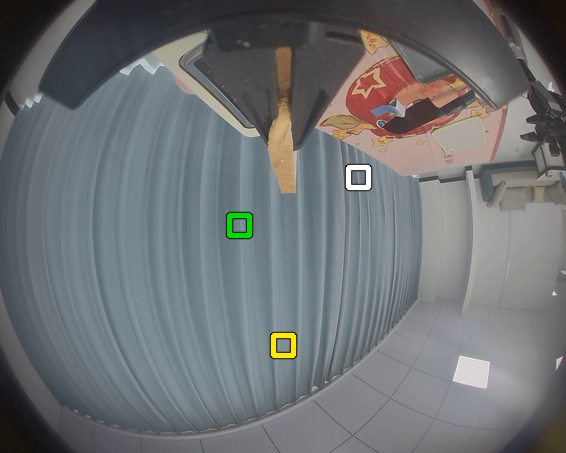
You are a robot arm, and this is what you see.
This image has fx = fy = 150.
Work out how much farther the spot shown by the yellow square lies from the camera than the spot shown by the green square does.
roughly 6.6 inches

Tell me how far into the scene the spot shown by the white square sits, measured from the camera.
roughly 52.9 inches

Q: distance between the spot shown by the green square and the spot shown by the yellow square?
roughly 36.7 inches

